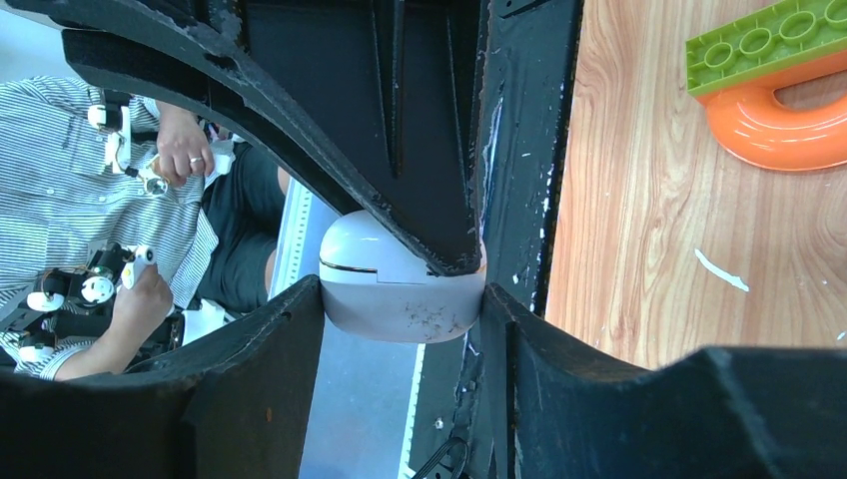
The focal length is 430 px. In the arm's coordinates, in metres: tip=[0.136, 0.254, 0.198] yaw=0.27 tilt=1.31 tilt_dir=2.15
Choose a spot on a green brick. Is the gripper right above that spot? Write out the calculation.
Green brick: pixel (792, 32)
Spot straight below the gripper: (402, 289)
Offset right in the picture ≈ 0.106 m
Offset up in the picture ≈ 0.129 m
Picture right, in the arm's axes = (cos(yaw), sin(yaw)) = (cos(0.27), sin(0.27)) = (0.964, 0.267)
Picture up, in the arm's axes = (-sin(yaw), cos(yaw)) = (-0.267, 0.964)
Move = offset right · picture right + offset up · picture up = 0.106 · (0.964, 0.267) + 0.129 · (-0.267, 0.964) = (0.068, 0.153) m
Target = tip + move = (0.136, 0.254) + (0.068, 0.153) = (0.204, 0.407) m
Distance to move = √(0.068² + 0.153²) = 0.167 m
Lined up (within 0.02 m)? 0.167 ≥ 0.02, so no
